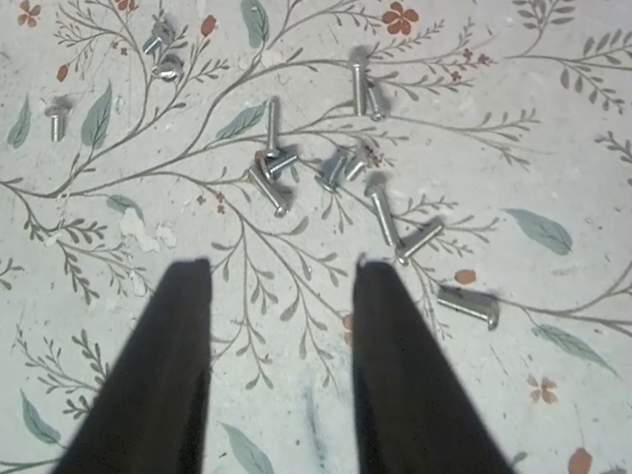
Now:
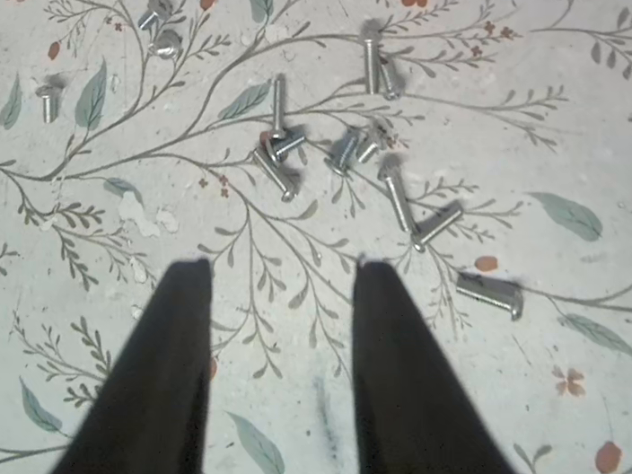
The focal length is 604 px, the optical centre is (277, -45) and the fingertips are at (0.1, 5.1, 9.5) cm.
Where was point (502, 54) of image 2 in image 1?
[479, 79]
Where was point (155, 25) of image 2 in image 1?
[159, 50]
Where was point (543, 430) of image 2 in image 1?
[520, 437]
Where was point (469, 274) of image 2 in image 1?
[450, 286]
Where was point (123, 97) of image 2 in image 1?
[127, 118]
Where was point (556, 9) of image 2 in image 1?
[528, 38]
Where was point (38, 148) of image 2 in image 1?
[45, 166]
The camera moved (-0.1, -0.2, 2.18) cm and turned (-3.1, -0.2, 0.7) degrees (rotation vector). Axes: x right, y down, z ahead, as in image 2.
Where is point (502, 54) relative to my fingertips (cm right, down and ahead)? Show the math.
Match in image 1: (479, 79)
Lens distortion: small
With the camera's turn undone = (479, 79) rotated by (3.1, 0.2, -0.7) degrees = (481, 43)
Disparity in x = 481 − 502 = -21 px
Pixels from centre = 481 − 277 = 204 px
Depth = (focal length × move right − pixels from centre × move ahead) ÷ disparity = (604 × (-0.1) − 204 × 2.18) ÷ (-21) = (-60.4 − 444.72) ÷ (-21) = -505.12 ÷ (-21) = 24.1 cm
Right of the camera ≈ 8.9 cm
Down from the camera ≈ 3.7 cm
From the fingertips = (right, down, depth) − fingertips = (8.9, 3.7, 24.1) − (0.1, 5.1, 9.5) = (8.8, -1.4, 14.6) cm
Would the fingertips close on that exact spot? no
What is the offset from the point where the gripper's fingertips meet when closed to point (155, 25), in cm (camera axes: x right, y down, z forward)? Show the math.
Match in image 1: (159, 50)
Lens distortion: small
With the camera's turn undone = (159, 50) rotated by (3.1, 0.2, -0.7) degrees = (163, 18)
Disparity in x = 163 − 155 = 8 px, too small to triangulate
Depth by eye ≈ 27.9 cm
Right of the camera ≈ -5.6 cm
Down from the camera ≈ 3.0 cm
From the fingertips = (right, down, depth) − fingertips = (-5.6, 3.0, 27.9) − (0.1, 5.1, 9.5) = (-5.7, -2.1, 18.4) cm
Would the fingertips close on that exact spot? no
